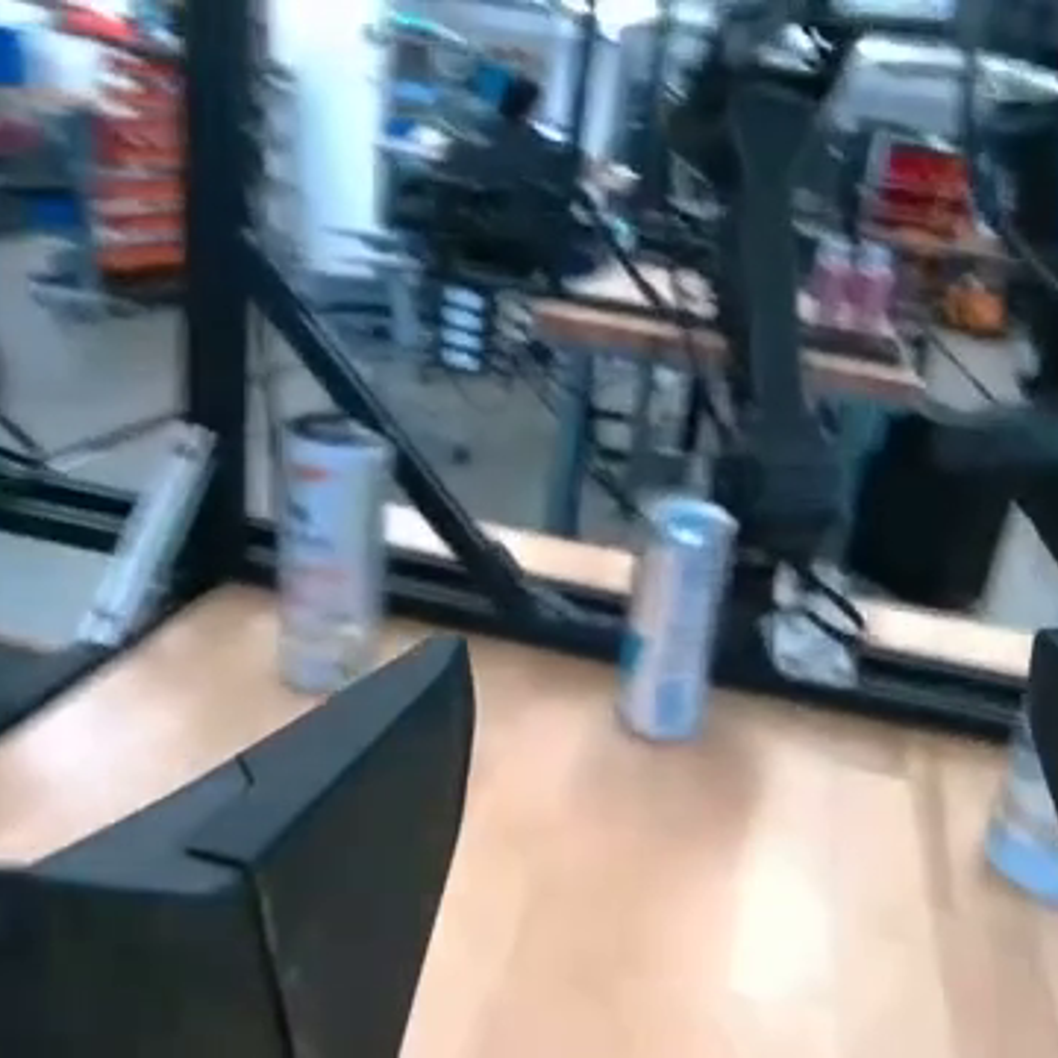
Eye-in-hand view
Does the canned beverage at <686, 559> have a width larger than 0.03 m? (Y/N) Y
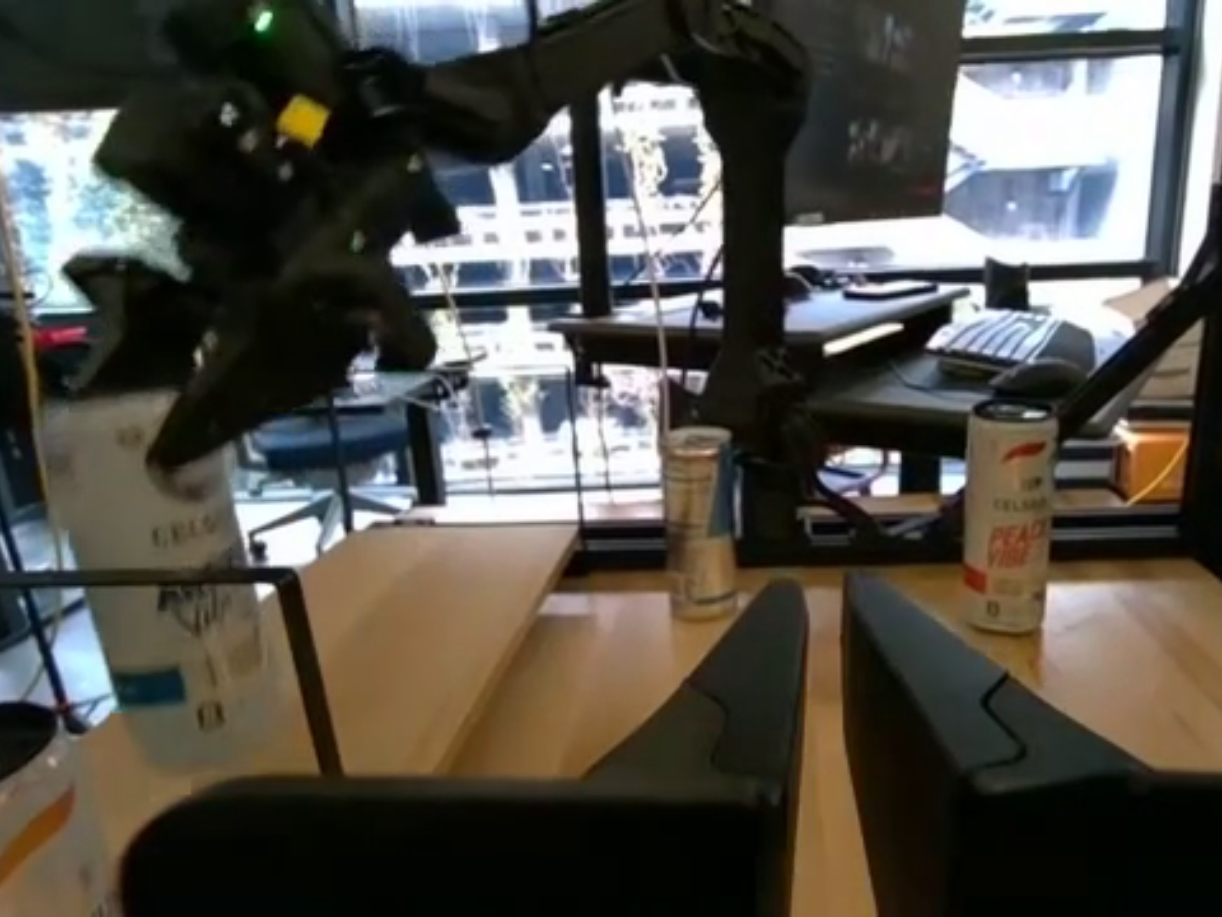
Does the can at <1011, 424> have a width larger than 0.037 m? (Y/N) Y
